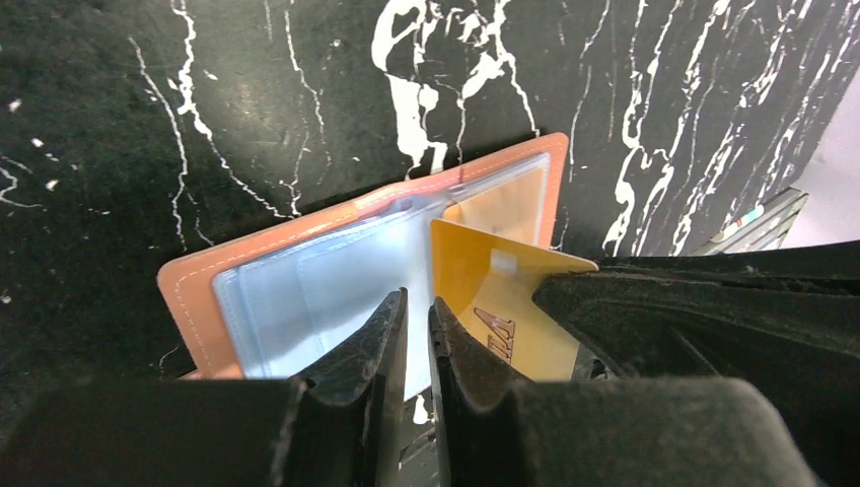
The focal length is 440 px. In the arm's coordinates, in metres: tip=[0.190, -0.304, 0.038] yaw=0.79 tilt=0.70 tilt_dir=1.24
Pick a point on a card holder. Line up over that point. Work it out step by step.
Card holder: pixel (299, 296)
Where the gripper would land: (388, 276)
Offset right in the picture ≈ -0.033 m
Offset up in the picture ≈ 0.007 m (measured parallel to the ground, though from here the point appears below the landing spot)
Picture right, in the arm's axes = (cos(yaw), sin(yaw)) = (cos(0.79), sin(0.79)) = (0.704, 0.710)
Picture up, in the arm's axes = (-sin(yaw), cos(yaw)) = (-0.710, 0.704)
Move = offset right × picture right + offset up × picture up = -0.033 × (0.704, 0.710) + 0.007 × (-0.710, 0.704) = (-0.028, -0.019) m
New position = tip + move = (0.190, -0.304) + (-0.028, -0.019) = (0.162, -0.323) m
Distance to move = √((-0.028)² + (-0.019)²) = 0.034 m
Lined up to begin with (within 0.02 m)? 0.034 ≥ 0.02, so no
